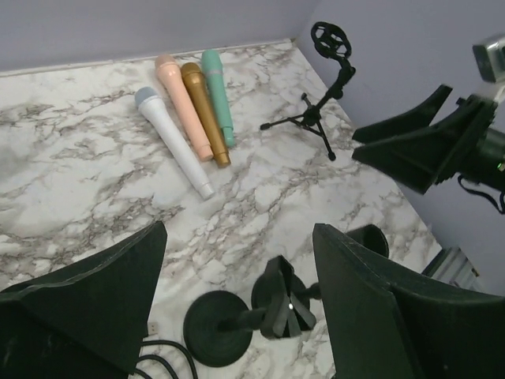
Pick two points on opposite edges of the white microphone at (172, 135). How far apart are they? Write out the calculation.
Actual size ≈ 23.3 cm
Endpoints: (139, 89), (214, 194)
Apparent size = √((214 - 139)² + (194 - 89)²) = 129 px
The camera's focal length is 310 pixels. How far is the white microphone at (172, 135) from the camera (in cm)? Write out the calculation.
Distance = focal length × actual size / apparent size = 310 × 23.3 / 129 = 56.0 cm
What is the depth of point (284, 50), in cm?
86.9
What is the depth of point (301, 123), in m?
0.74
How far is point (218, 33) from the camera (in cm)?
72.2
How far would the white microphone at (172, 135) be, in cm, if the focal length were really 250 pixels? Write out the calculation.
Distance = focal length × actual size / apparent size = 250 × 23.3 / 129 = 45.2 cm
